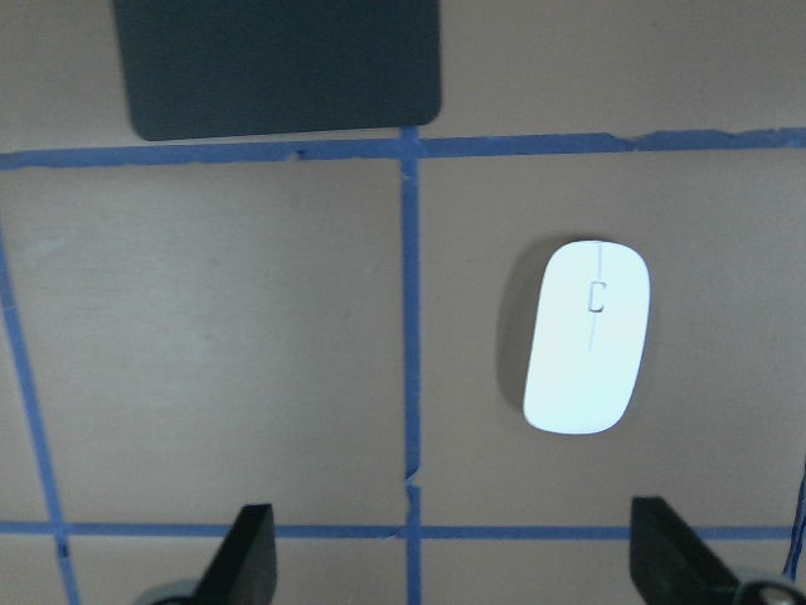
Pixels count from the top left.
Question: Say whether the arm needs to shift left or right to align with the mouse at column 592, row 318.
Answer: Right.

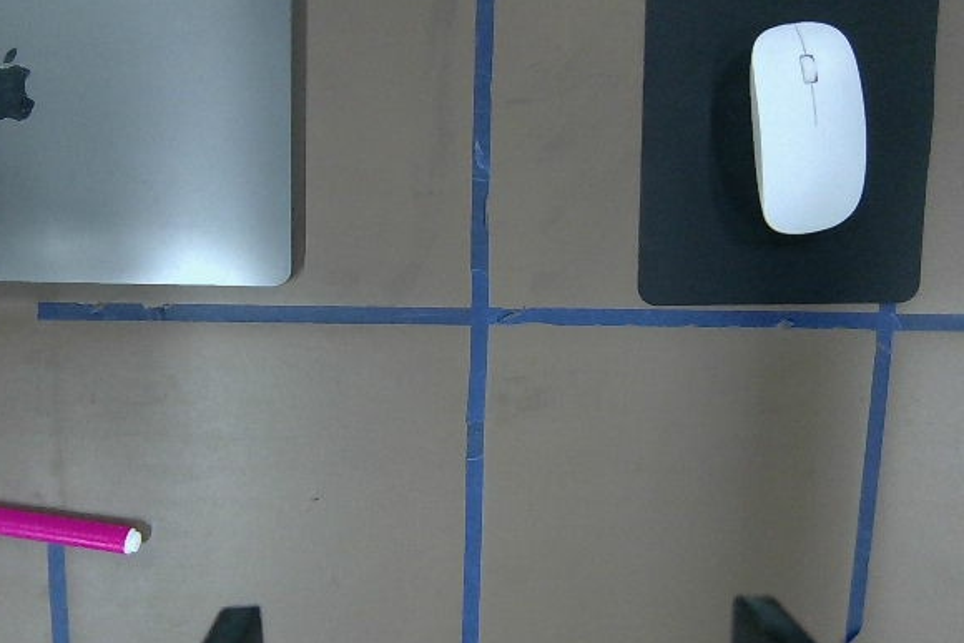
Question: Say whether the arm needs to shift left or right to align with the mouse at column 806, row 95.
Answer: Right.

